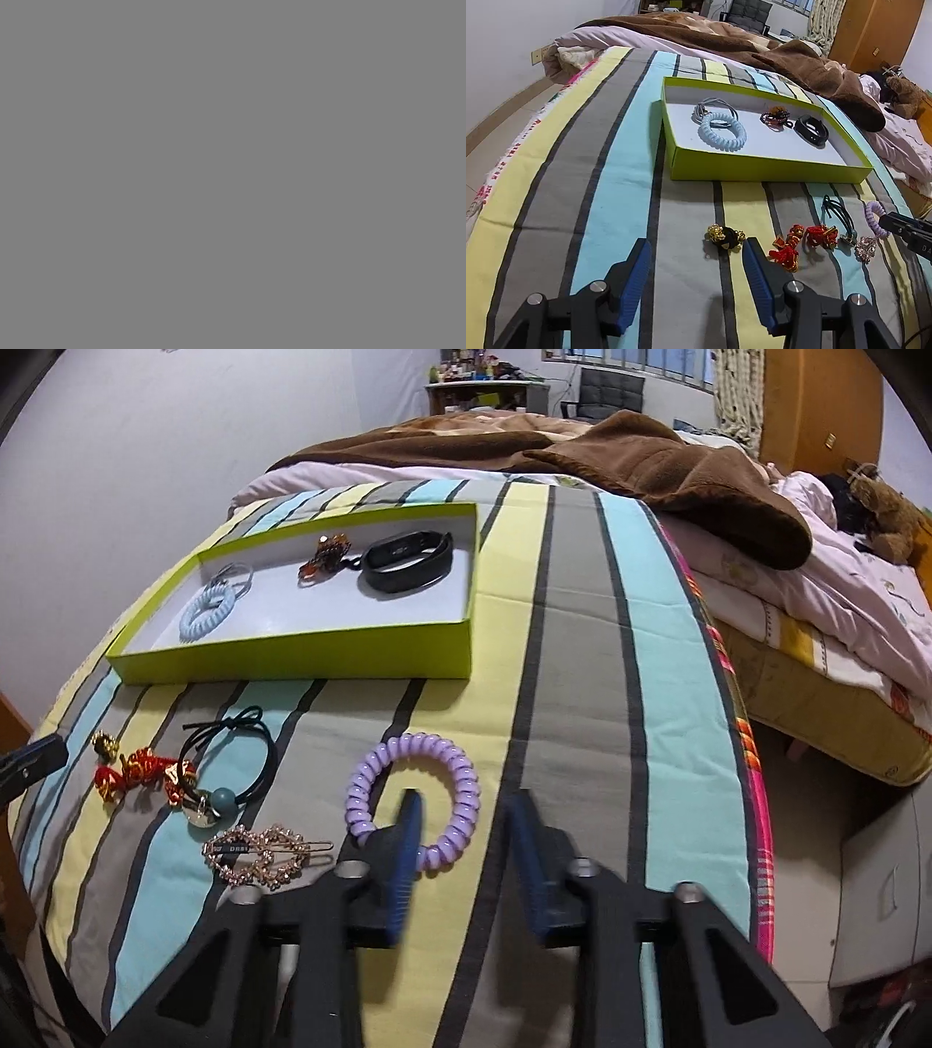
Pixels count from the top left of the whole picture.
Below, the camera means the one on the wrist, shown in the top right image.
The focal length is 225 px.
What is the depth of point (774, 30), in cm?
207.4
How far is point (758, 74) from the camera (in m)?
0.456
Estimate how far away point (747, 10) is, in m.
1.890
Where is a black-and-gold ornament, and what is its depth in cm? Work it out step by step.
Position in the image: (724, 239)
Edge pixels: (722, 248), (728, 226)
Size in pixels = √((728 − 722)² + (248 − 226)²) = 23 px
Physical size ≈ 1.6 cm
Distance = focal length × physical size / size in pixels = 225 × 1.6 / 23 = 15.7 cm
